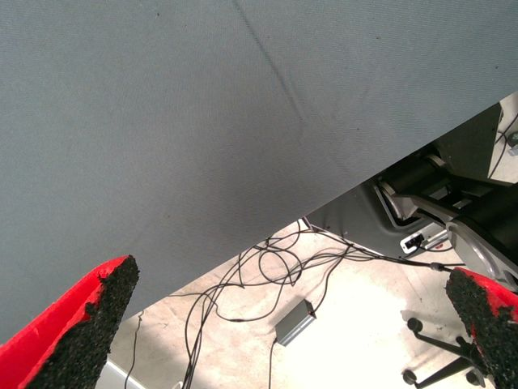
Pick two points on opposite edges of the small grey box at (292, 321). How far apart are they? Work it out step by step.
Physical size ≈ 10.2 cm
Endpoints: (286, 314), (301, 330)
Apparent size = sqrt((301 - 286)^2 + (330 - 314)^2) = 22 px
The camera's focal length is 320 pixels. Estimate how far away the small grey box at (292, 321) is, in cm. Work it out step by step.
Depth = focal length * physical size / apparent size = 320 * 10.2 / 22 = 148.4 cm
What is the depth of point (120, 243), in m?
0.252
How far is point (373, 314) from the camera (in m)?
1.548
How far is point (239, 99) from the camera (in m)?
0.218
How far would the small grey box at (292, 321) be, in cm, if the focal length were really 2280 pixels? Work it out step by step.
Depth = focal length * physical size / apparent size = 2280 * 10.2 / 22 = 1057.1 cm
